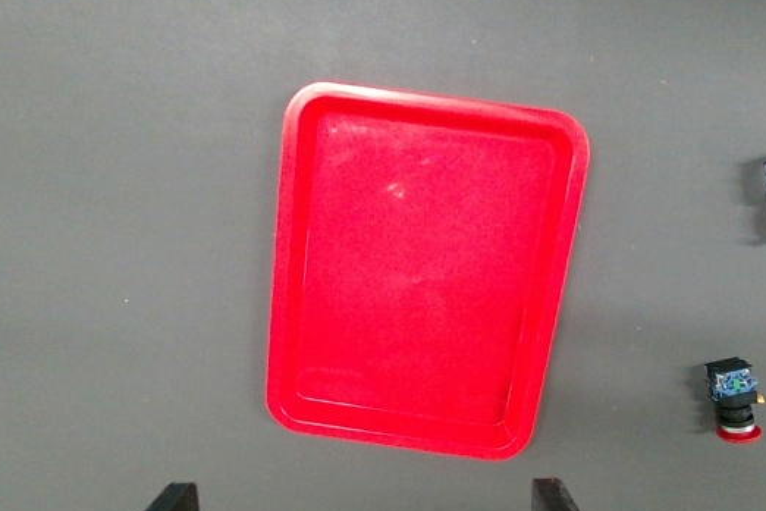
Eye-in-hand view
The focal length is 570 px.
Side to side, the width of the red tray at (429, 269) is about 26.7 centimeters.
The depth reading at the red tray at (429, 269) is 54.6 centimeters.
